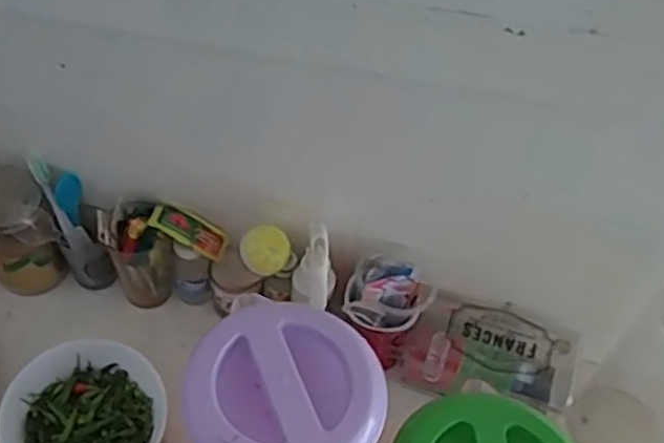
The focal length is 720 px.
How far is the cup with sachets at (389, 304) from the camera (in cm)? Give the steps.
Opposite edges: (374, 253), (385, 369)
Physical span ≈ 10.7 cm
Span in pixels = √((385 - 374)² + (369 - 253)²) = 117 px
Distance = focal length × physical span / span in pixels = 720 × 10.7 / 117 = 65.8 cm
